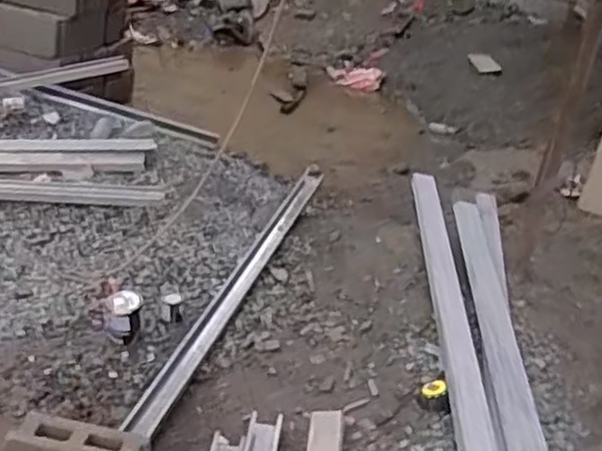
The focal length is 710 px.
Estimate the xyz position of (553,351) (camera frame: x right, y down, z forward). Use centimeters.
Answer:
(73.7, 37.0, 208.2)

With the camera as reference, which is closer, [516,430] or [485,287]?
[516,430]

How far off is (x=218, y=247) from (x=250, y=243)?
0.401 ft

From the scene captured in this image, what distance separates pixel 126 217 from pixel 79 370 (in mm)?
850

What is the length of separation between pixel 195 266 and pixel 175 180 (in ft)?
1.937

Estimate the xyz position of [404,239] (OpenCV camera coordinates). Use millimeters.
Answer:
(373, 53, 2569)

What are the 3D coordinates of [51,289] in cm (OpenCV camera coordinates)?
(-84.6, 21.8, 237.3)

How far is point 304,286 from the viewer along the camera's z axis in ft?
7.987

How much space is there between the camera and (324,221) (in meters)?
2.888

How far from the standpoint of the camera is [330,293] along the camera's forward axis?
239.3 centimetres

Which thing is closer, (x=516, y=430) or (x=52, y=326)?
(x=516, y=430)

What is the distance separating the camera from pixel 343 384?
196.7 cm

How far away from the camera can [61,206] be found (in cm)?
280.6

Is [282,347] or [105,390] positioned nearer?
[105,390]

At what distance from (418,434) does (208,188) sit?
1.503 metres

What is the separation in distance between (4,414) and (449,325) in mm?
1262

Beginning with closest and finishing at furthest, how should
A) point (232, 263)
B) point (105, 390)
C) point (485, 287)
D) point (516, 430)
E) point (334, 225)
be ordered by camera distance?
point (516, 430)
point (105, 390)
point (485, 287)
point (232, 263)
point (334, 225)

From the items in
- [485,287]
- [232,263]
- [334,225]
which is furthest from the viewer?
[334,225]

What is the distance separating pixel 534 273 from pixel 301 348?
840 mm

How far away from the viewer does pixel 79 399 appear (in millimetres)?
1908

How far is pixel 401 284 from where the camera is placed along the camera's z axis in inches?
92.52

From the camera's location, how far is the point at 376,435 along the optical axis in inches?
69.34

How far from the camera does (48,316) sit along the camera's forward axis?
2.238 metres
